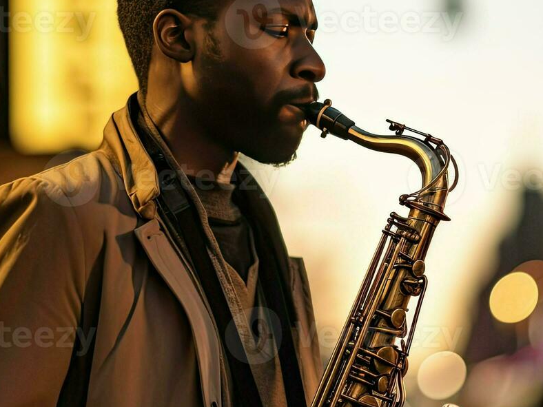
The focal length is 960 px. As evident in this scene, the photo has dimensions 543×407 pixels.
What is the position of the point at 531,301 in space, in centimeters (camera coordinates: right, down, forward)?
(627, 237, 2307)

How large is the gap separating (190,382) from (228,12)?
3.08ft

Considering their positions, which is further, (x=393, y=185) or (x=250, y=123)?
(x=393, y=185)

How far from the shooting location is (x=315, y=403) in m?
2.52

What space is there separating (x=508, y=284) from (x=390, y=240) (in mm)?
24788

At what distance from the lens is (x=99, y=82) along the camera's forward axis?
8.46 metres

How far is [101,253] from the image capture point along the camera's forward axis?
7.21 ft

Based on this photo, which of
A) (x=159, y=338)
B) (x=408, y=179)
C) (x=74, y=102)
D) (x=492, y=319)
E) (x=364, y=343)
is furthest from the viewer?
(x=492, y=319)

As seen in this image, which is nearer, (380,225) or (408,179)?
(408,179)

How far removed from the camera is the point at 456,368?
68.4 feet

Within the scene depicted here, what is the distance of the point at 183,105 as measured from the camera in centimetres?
251

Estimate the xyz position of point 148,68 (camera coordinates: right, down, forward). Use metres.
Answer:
(-0.33, -0.37, 2.60)

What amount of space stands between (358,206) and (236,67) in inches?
184

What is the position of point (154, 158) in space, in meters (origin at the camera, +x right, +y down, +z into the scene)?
(-0.30, -0.12, 2.47)

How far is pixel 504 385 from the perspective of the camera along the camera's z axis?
1468 cm

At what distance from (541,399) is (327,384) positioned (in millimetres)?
10267

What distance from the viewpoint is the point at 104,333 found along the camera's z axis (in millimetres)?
2136

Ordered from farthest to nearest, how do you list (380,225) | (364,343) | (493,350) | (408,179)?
(493,350)
(380,225)
(408,179)
(364,343)

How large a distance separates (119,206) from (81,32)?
6.44 metres

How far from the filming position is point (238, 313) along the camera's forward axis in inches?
96.8

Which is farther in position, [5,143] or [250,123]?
[5,143]

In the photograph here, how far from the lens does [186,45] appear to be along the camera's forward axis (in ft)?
8.19

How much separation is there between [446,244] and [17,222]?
273 inches
